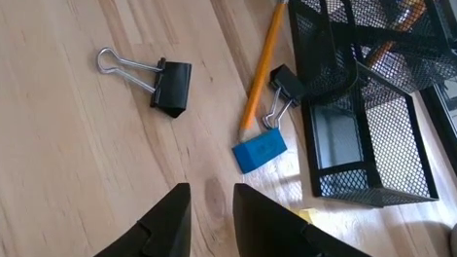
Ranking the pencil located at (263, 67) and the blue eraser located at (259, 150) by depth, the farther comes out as the pencil.
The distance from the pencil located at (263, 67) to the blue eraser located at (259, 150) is eight centimetres.
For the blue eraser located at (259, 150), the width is two centimetres.
